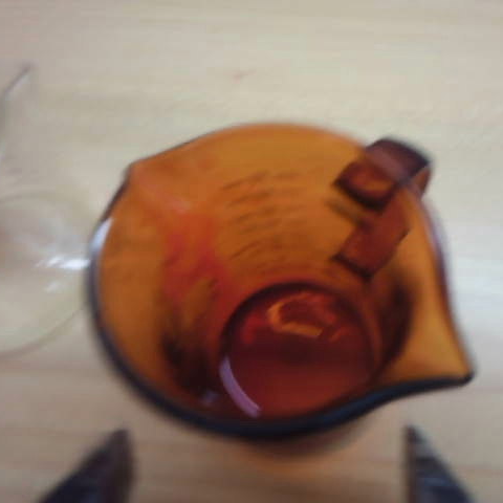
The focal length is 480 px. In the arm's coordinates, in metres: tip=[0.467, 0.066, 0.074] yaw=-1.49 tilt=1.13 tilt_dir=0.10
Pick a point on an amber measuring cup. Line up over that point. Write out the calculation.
Amber measuring cup: at (268, 285)
Going straight down, the gripper lands at: (268, 435)
Offset right in the image ≈ -0.006 m
Offset up in the image ≈ 0.046 m
Image right, in the arm's axes = (cos(yaw), sin(yaw)) = (cos(-1.49), sin(-1.49)) = (0.081, -0.997)
Image up, in the arm's axes = (-sin(yaw), cos(yaw)) = (0.997, 0.081)
Move = offset right × image right + offset up × image up = -0.006 × (0.081, -0.997) + 0.046 × (0.997, 0.081) = (0.045, 0.010) m
New position = tip + move = (0.467, 0.066) + (0.045, 0.010) = (0.512, 0.076) m
Distance to move = √(0.045² + 0.010²) = 0.046 m
Lined up before the move (within 0.02 m)? 0.046 ≥ 0.02, so no
